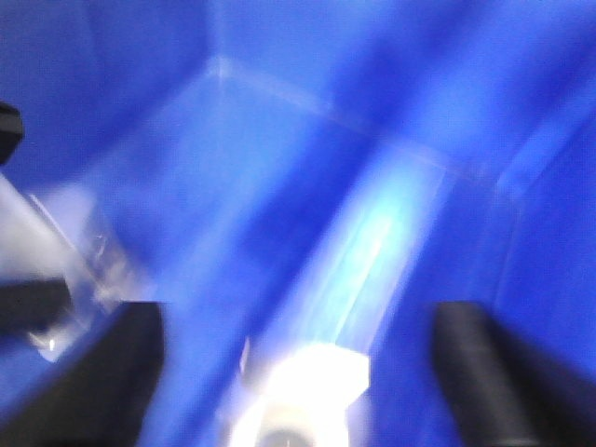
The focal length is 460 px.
Question: The blue box near column 280, row 140 and the surface at column 497, row 219: distance in cm? Reply in plain English.
Answer: The distance from the blue box near column 280, row 140 to the surface at column 497, row 219 is 18.5 centimetres.

Question: Identify the one closer to the camera: the surface at column 465, row 332 or the blue box near column 280, row 140. Reply in plain English.
Answer: In this photo, of the surface at column 465, row 332 and the blue box near column 280, row 140, the one closer to the camera is the surface at column 465, row 332.

Question: Report the point-to-point distance between the surface at column 463, row 88 and the surface at column 39, row 104. (Unit: cm) Reply in plain English.
Answer: In the real scene, the surface at column 463, row 88 and the surface at column 39, row 104 are separated by 29.4 centimetres, point to point.

Question: Depth of the surface at column 221, row 64 minus depth of the surface at column 426, row 32 in cm? Reply in plain English.
Answer: In this image, the surface at column 221, row 64 is behind the surface at column 426, row 32 by roughly 8.6 centimetres.

Question: Tell me whether the surface at column 497, row 219 is closer to the camera than the surface at column 39, row 104. Answer yes or no.
Answer: No.

Question: Report the point-to-point distance between the surface at column 155, row 423 and the surface at column 221, row 64. (Unit: cm) Reply in plain English.
Answer: distance from the surface at column 155, row 423 to the surface at column 221, row 64 is roughly 30.0 centimetres

Question: What distance separates the surface at column 426, row 32 from the surface at column 465, row 332 in cm? Reply in plain English.
Answer: The direct distance between the surface at column 426, row 32 and the surface at column 465, row 332 works out to 29.4 centimetres.

Question: Tell me how far into the scene the surface at column 155, row 423 sits, measured from the camera. (Unit: cm) Reply in plain English.
Answer: In camera coordinates, the surface at column 155, row 423 has a depth of 27.0 centimetres.

